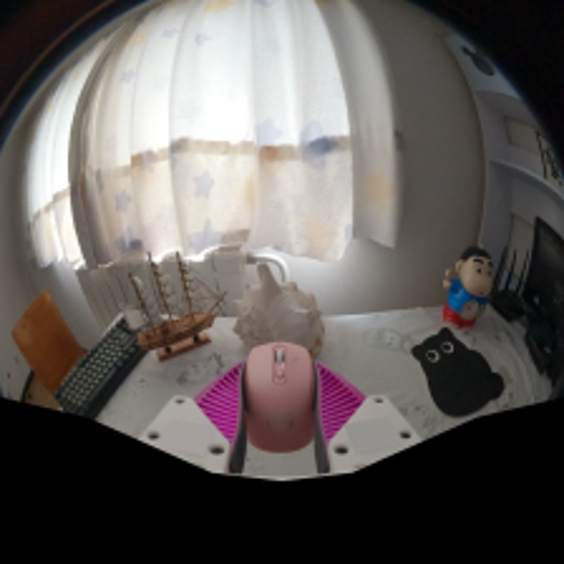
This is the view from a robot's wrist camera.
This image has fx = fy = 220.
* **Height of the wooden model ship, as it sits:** 0.18 m.
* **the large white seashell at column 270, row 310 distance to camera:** 0.39 m.
